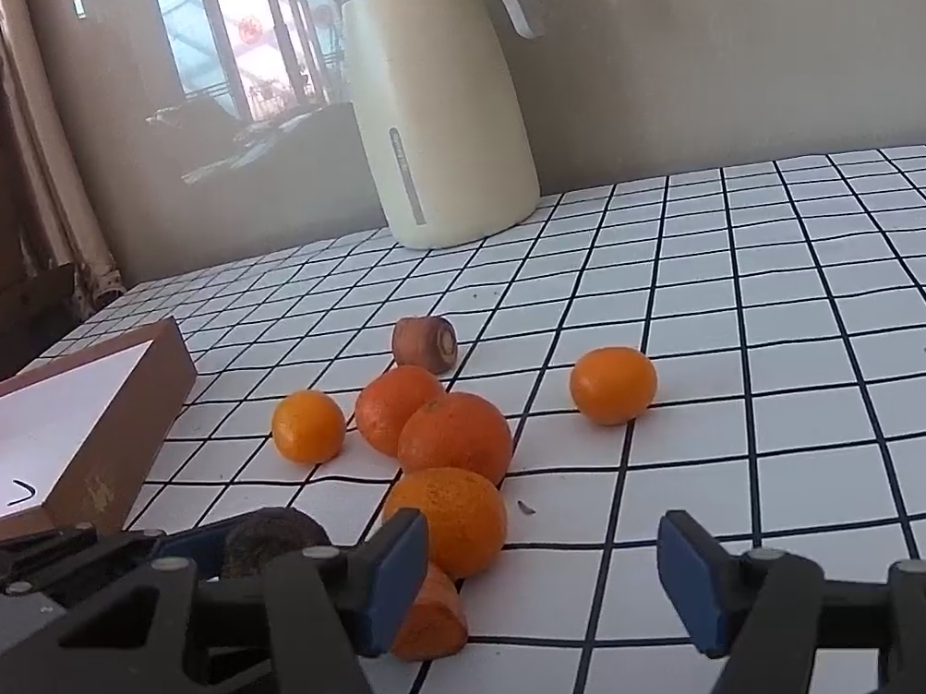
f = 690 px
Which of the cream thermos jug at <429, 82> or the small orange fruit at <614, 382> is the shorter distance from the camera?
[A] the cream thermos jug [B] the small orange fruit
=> [B]
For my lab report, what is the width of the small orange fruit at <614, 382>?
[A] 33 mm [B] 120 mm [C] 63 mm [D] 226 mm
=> [A]
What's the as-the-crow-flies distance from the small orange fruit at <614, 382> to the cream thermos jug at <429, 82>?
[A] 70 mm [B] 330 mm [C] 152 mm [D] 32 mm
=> [B]
